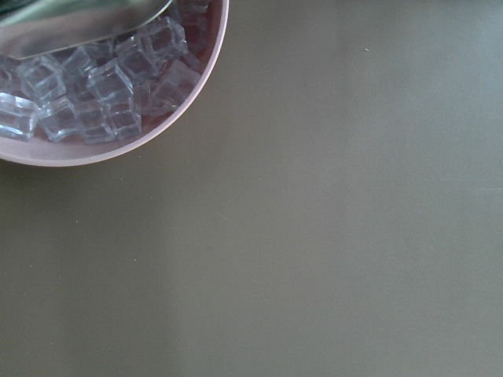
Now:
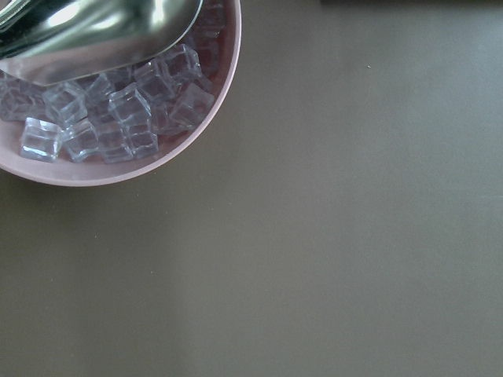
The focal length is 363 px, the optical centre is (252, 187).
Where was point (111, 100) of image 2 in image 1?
[91, 76]
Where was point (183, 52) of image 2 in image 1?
[167, 26]
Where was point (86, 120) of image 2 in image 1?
[65, 97]
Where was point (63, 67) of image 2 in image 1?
[38, 39]
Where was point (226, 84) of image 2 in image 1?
[211, 61]
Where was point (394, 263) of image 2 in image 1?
[387, 255]
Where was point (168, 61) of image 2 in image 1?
[152, 36]
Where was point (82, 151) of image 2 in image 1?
[60, 131]
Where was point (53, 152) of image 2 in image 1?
[29, 131]
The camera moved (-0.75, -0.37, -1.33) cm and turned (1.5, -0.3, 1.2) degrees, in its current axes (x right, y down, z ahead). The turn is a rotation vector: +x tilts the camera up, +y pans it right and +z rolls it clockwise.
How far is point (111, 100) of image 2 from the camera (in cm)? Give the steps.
Same point in image 1: (91, 76)
Lens distortion: small
Corrected for the turn = (91, 76) rotated by (-1.5, 0.3, -1.2) degrees = (92, 90)
Parallax in x = 92 - 111 = -19 px
Pixels from centre = 92 - 252 = -160 px
Depth = (focal length * move right - pixels from centre * move ahead) / parallax = (363 * (-0.75) - (-160) * (-1.33)) / (-19) = (-272.25 - 212.8) / (-19) = -485.05 / (-19) = 25.5 cm
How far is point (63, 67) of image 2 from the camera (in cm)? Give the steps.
Same point in image 1: (38, 39)
Lens distortion: small
Corrected for the turn = (38, 39) rotated by (-1.5, 0.3, -1.2) degrees = (40, 55)
Parallax in x = 40 - 63 = -23 px
Pixels from centre = 40 - 252 = -212 px
Depth = (focal length * move right - pixels from centre * move ahead) / parallax = (363 * (-0.75) - (-212) * (-1.33)) / (-23) = (-272.25 - 281.96) / (-23) = -554.21 / (-23) = 24.1 cm
